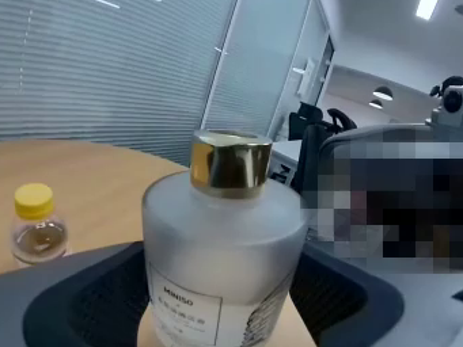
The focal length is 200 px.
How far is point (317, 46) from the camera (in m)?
2.405
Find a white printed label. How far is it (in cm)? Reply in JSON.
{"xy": [193, 315], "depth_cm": 6.1}
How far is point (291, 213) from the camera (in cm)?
6.5
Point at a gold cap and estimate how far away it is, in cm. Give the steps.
Pixel: (231, 161)
Edges: (191, 159), (266, 170)
Span in the image = sqrt((266 - 191)^2 + (170 - 159)^2) = 76 px
Physical span: about 2.4 cm
Distance = focal length * physical span / span in the image = 200 * 2.4 / 76 = 6.3 cm
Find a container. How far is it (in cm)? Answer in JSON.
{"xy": [223, 263], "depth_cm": 5.5}
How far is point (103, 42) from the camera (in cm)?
64.2
